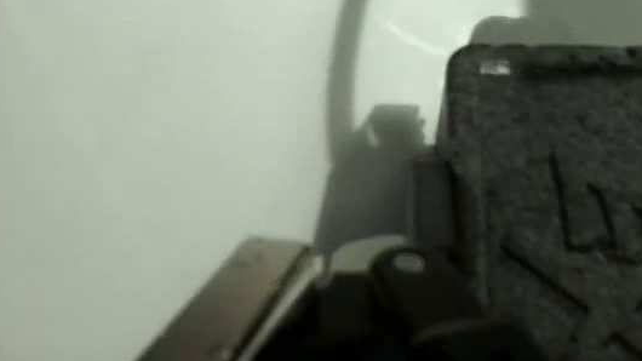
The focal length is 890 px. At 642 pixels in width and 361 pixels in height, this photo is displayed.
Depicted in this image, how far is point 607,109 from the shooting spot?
0.16 meters

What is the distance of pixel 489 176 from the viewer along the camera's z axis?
0.519 feet

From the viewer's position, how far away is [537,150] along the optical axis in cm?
16.0

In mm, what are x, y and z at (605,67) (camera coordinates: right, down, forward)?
(55, -22, 167)

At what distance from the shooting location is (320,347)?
11.6 centimetres

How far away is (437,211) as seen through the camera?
0.14 metres

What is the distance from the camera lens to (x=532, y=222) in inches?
6.06

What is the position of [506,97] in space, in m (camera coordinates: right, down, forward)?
(0.035, -0.016, 0.165)

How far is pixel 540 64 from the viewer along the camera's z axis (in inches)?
6.64

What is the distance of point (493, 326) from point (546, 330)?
0.156 ft

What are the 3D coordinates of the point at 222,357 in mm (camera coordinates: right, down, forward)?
(-11, 20, 105)

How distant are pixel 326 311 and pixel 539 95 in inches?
2.70

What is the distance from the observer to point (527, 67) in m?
0.17

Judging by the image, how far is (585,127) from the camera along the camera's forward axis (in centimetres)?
16.2
